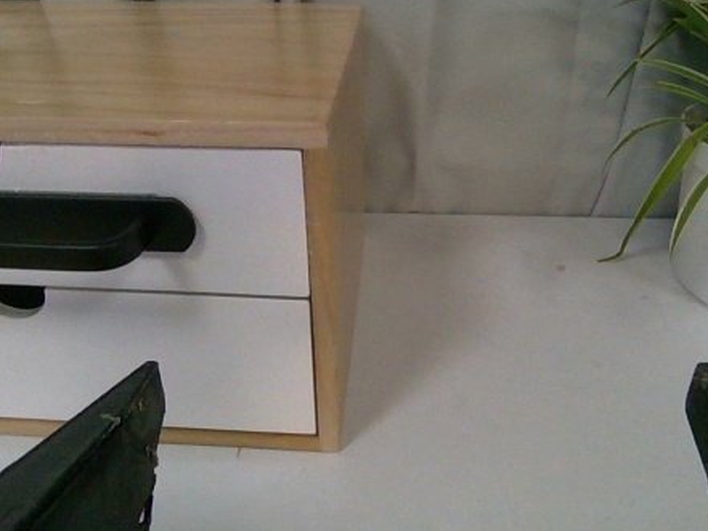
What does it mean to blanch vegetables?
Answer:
Boil briefly, then chill in ice water.
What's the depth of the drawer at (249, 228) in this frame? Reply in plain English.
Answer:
The drawer at (249, 228) lies at roughly 0.299 meters from the camera.
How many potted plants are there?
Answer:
One.
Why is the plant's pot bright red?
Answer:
It isn't; the pot is white.
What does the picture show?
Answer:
A small wooden cabinet with white drawer fronts stands on a white surface near a potted plant, with dark gripper fingers at the photo's lower edges.
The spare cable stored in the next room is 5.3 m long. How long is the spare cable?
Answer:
The spare cable is 5.3 m long.
